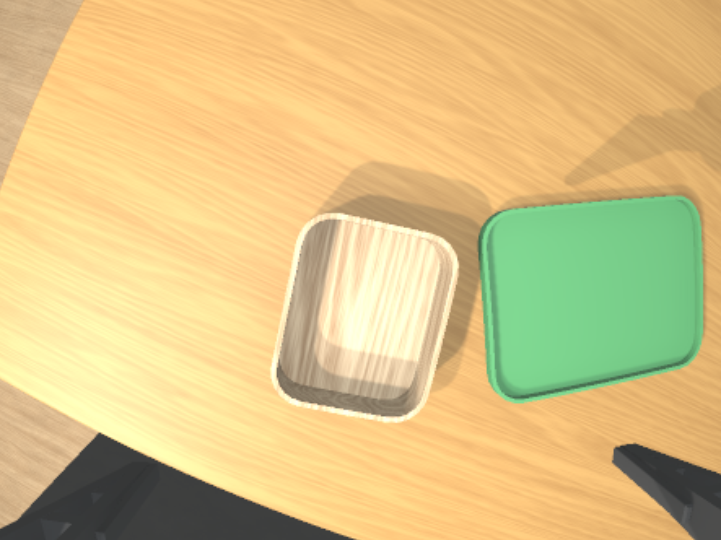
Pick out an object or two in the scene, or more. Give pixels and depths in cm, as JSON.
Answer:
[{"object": "tray", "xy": [363, 317], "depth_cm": 33.4}]

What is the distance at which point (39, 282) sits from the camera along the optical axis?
1.035ft

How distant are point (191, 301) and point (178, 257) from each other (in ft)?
0.095

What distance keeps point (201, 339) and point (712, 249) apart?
0.381 meters

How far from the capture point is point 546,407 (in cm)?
35.5

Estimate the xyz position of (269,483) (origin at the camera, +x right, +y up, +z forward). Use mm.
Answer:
(-61, -146, 342)

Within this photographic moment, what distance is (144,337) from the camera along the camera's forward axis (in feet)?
1.068

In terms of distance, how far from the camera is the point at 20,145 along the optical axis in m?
0.305

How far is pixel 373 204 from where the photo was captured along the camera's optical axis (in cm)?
33.1

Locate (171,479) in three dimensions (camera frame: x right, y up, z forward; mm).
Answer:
(-354, -395, 917)

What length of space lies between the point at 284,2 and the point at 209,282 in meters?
0.186

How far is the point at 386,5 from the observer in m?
0.320

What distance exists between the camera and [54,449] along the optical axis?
1.216 m

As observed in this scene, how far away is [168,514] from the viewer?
80.4 cm
